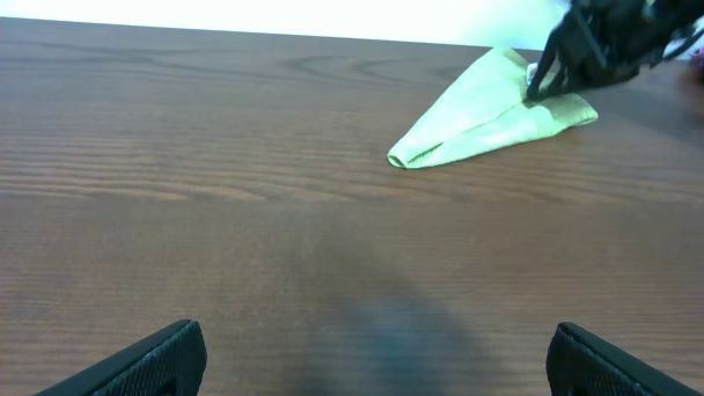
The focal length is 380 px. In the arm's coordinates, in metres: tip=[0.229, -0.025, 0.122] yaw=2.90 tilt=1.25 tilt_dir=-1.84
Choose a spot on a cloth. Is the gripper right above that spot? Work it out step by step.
Cloth: at (482, 117)
Spot straight below the gripper: below the picture
Error right in the picture ≈ 0.128 m
Error up in the picture ≈ 0.314 m
Picture right, in the arm's axes = (cos(yaw), sin(yaw)) = (cos(2.90), sin(2.90)) = (-0.971, 0.239)
Picture up, in the arm's axes = (-sin(yaw), cos(yaw)) = (-0.239, -0.971)
Move = error right * picture right + error up * picture up = 0.128 * (-0.971, 0.239) + 0.314 * (-0.239, -0.971) = (-0.199, -0.274) m
New position = tip + move = (0.229, -0.025) + (-0.199, -0.274) = (0.030, -0.299) m
Length of the move = sqrt((-0.199)^2 + (-0.274)^2) = 0.339 m
Lined up (within 0.02 m)? 0.339 >= 0.02, so no
